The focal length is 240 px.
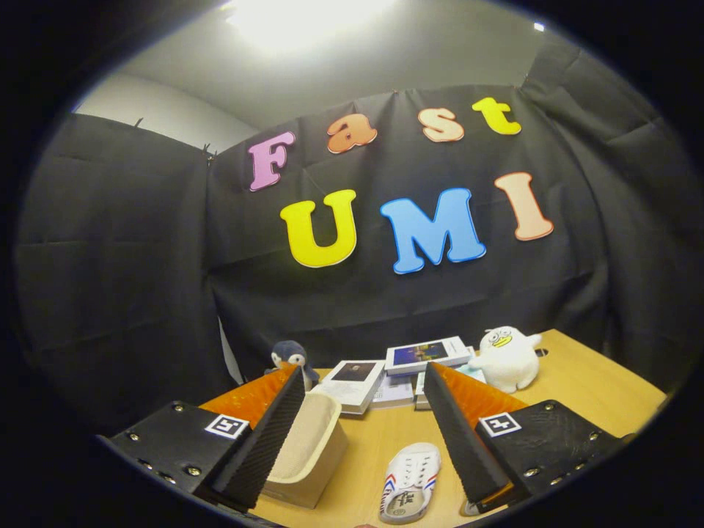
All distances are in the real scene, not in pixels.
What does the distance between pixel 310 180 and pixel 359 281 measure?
0.574m

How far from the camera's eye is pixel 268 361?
1065mm

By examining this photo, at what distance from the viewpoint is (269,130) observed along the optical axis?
1.119 m

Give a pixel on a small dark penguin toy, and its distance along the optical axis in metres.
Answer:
[290, 356], 0.603 metres

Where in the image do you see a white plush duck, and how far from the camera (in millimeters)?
(507,358), 431 millimeters

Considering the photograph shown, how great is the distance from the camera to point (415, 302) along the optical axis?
34.67 inches

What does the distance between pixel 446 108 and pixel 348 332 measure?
1264 millimetres

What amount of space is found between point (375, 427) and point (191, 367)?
2.944 ft

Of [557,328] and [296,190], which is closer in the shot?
[557,328]

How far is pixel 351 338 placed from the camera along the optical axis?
37.12 inches

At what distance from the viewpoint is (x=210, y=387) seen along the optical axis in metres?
0.862

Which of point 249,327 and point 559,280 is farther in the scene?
point 249,327

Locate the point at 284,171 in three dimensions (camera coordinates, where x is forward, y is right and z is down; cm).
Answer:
(107.2, -33.3, -51.8)

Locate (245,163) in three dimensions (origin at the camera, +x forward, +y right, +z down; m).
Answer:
(1.152, -0.604, -0.647)

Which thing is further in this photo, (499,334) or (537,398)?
(499,334)

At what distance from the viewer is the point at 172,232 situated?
914mm

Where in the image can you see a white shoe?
[410,482]

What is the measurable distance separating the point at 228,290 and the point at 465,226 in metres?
1.157

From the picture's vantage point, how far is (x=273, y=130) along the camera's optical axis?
3.649 ft

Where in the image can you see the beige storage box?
(306, 454)

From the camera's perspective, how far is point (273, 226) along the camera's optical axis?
3.498ft
